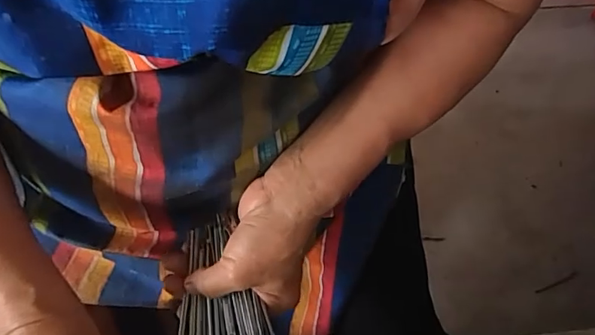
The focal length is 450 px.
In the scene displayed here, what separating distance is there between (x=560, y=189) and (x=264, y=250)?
35.99 inches

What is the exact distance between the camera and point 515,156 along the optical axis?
100.0 centimetres

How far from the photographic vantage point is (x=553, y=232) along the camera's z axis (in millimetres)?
949

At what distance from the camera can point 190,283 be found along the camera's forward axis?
13.11 inches

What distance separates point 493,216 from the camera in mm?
969

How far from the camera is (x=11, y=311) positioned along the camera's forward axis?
0.270 meters

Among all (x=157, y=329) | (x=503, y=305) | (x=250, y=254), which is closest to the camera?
(x=250, y=254)

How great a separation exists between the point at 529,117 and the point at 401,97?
84.7cm

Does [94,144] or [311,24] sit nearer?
[311,24]

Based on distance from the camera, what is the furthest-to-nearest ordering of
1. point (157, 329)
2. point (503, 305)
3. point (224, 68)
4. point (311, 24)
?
point (503, 305) > point (157, 329) > point (224, 68) > point (311, 24)

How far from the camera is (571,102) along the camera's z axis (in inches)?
40.21

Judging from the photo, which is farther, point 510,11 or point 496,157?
point 496,157

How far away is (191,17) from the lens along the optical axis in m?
0.186

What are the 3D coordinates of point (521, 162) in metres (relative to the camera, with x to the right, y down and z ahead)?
(0.504, -0.012, 0.996)

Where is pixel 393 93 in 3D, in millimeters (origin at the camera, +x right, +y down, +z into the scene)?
(66, -51, 311)

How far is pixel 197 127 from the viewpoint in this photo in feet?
0.926

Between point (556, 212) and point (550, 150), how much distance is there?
144mm

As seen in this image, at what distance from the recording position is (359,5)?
0.751ft

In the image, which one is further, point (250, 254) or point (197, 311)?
point (197, 311)

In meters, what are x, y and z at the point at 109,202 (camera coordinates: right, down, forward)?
(-0.143, 0.027, 0.353)

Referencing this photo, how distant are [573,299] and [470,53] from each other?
2.634 ft

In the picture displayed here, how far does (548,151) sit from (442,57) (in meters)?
0.850
